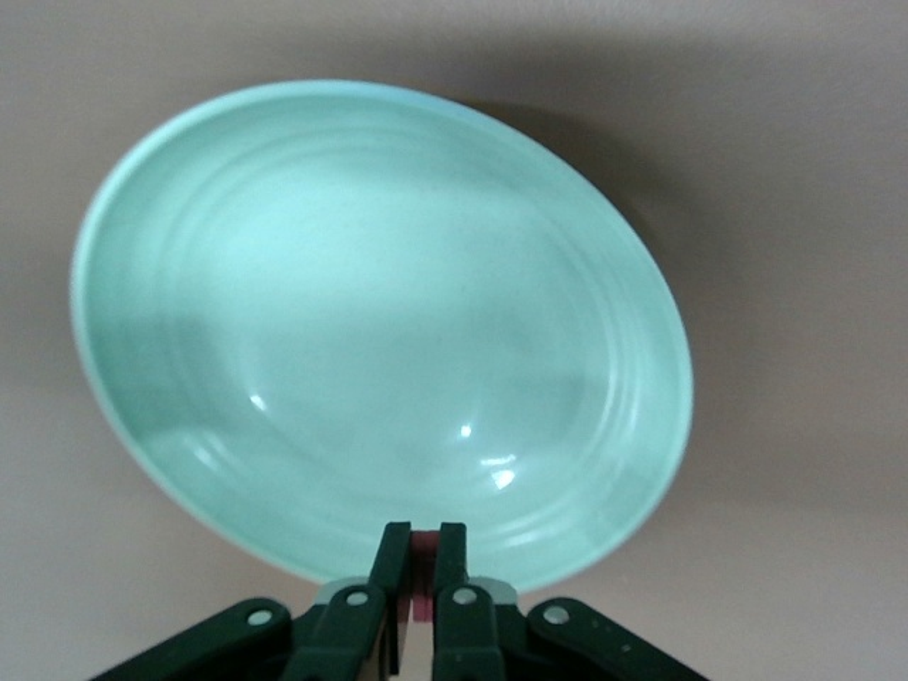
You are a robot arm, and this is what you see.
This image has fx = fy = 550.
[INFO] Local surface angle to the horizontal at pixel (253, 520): 49 degrees
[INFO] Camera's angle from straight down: 32 degrees
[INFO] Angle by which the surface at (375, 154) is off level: 22 degrees
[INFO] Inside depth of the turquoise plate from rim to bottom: 24 mm
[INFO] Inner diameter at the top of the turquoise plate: 186 mm
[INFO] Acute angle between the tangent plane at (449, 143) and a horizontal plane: 47 degrees
